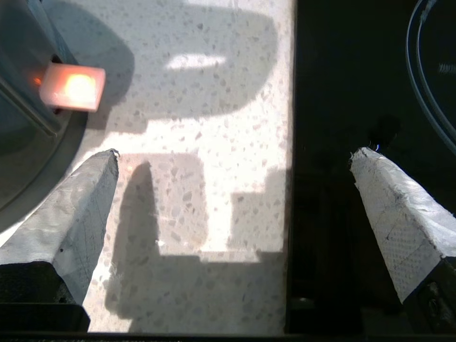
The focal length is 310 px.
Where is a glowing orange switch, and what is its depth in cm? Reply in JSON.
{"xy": [73, 88], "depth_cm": 12.2}
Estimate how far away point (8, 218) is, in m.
0.145
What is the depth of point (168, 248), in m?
0.142
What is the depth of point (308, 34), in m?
0.184
